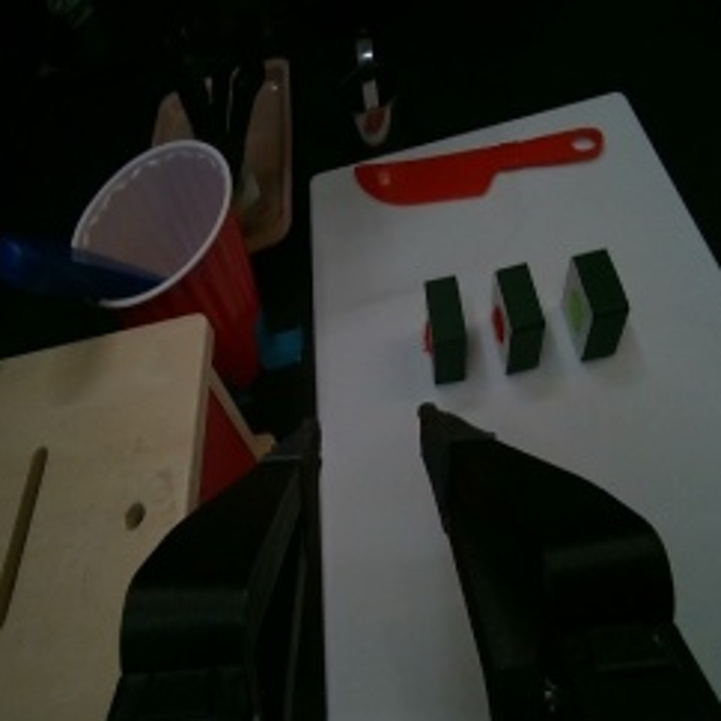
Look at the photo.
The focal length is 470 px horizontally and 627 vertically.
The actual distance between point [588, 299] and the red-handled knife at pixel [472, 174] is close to 0.147 metres.
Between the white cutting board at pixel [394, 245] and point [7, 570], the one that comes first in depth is point [7, 570].
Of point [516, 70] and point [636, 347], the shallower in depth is point [636, 347].
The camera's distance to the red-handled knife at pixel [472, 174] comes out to 0.377 metres.
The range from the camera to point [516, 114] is 0.401 metres.
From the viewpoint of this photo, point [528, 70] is 0.423 metres away.
